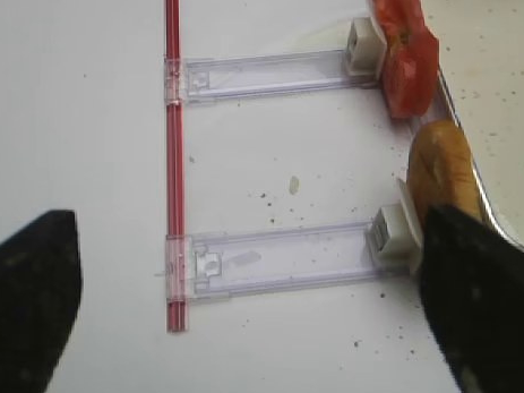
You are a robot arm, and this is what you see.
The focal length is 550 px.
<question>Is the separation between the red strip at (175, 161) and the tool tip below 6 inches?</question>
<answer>No.</answer>
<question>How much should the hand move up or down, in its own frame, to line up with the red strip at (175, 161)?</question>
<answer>Down 3.6 inches.</answer>
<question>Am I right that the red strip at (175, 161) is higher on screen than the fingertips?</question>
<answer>Yes.</answer>
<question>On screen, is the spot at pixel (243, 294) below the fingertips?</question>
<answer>Yes.</answer>
